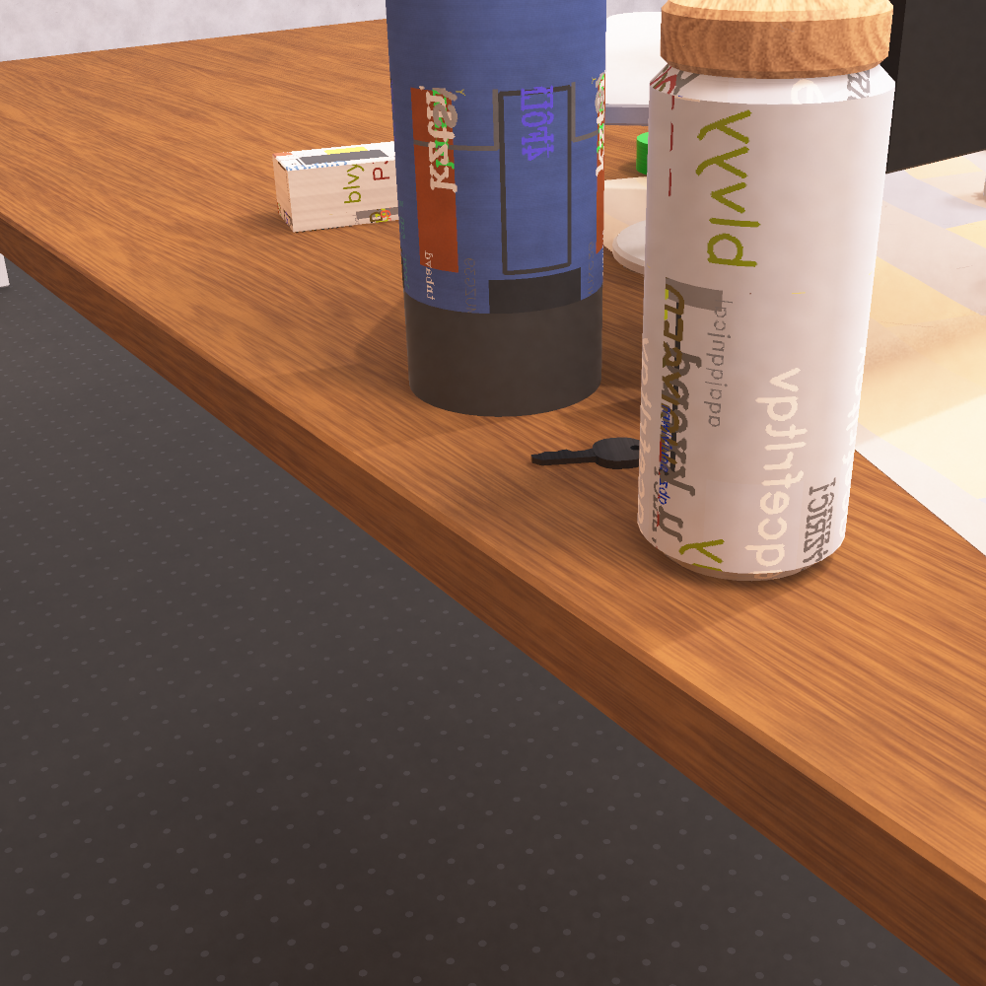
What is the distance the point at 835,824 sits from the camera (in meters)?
0.289

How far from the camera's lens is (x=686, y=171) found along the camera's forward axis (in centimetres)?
31.7

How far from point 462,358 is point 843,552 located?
0.159 meters

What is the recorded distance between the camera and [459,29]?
413 millimetres

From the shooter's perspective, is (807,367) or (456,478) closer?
(807,367)

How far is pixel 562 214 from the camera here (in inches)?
17.54

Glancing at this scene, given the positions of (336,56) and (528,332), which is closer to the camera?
(528,332)

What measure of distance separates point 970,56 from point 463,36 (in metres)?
0.158

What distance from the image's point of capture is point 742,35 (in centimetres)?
29.7

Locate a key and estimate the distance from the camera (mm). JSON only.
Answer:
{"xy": [598, 455], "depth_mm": 435}

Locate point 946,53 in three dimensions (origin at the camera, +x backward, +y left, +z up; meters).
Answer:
(-0.386, -0.136, 0.132)

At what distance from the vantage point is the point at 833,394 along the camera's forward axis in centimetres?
33.9

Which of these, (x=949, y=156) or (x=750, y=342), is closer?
(x=750, y=342)

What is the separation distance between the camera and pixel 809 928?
1.046 m

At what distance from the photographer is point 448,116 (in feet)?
1.404

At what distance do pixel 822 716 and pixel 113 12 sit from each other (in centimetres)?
327.7

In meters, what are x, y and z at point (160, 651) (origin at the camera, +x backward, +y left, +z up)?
(-1.432, 0.372, -0.177)

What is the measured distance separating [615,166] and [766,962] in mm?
628
